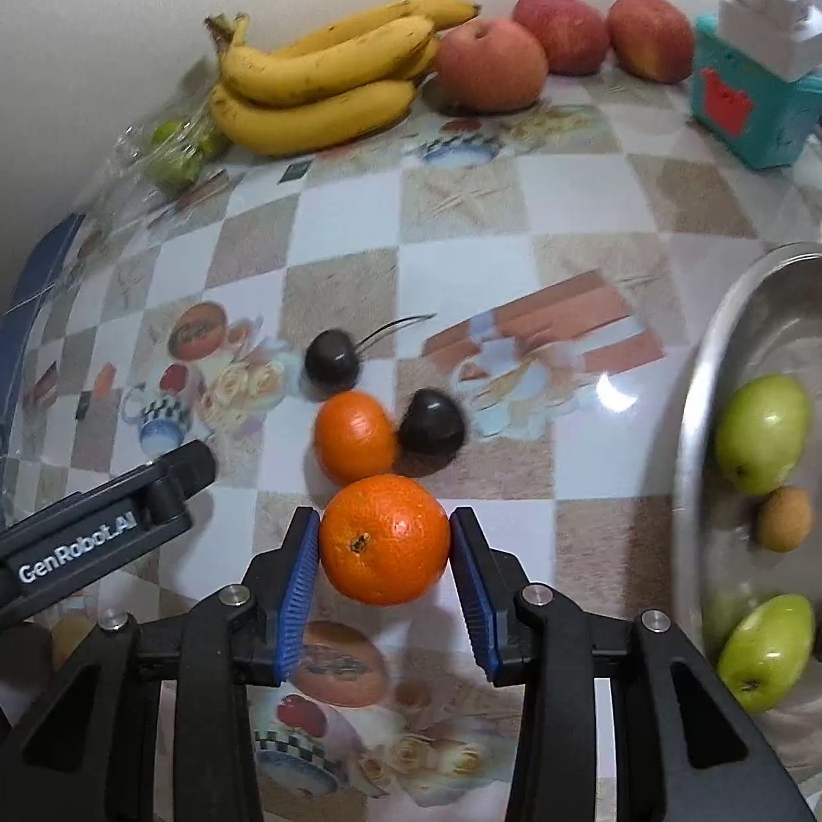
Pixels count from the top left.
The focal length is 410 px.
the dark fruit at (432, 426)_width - 0.023 metres
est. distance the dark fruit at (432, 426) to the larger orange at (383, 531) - 0.054 metres
